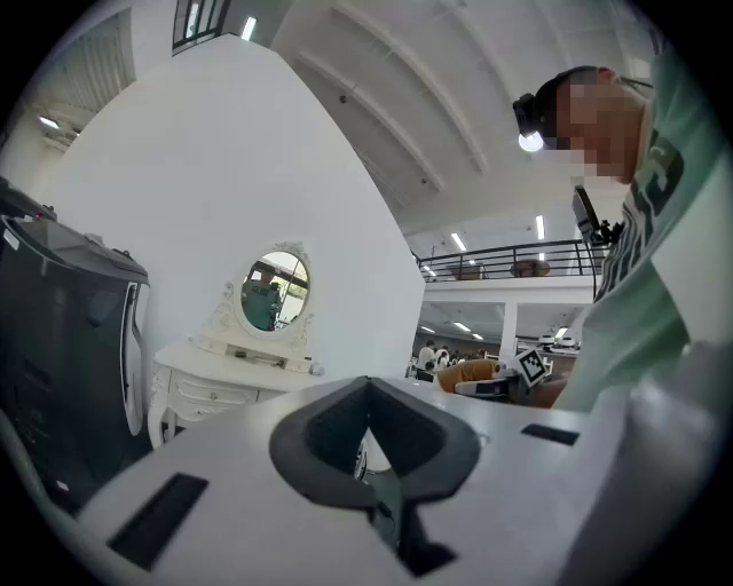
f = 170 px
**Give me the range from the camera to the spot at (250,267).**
Estimated at 1.005 meters.

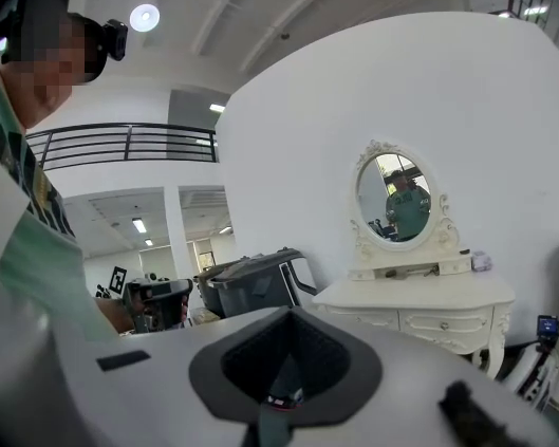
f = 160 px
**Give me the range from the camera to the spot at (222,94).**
Estimated at 3.555 meters.

